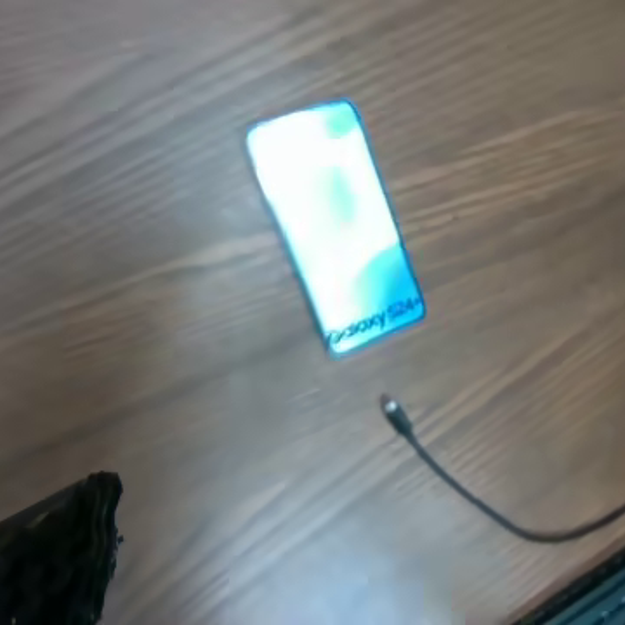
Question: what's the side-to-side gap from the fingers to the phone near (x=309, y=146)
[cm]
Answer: About 5.5 cm left, I think.

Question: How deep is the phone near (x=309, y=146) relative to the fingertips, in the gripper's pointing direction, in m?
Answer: Roughly 0.295 m ahead of the tips.

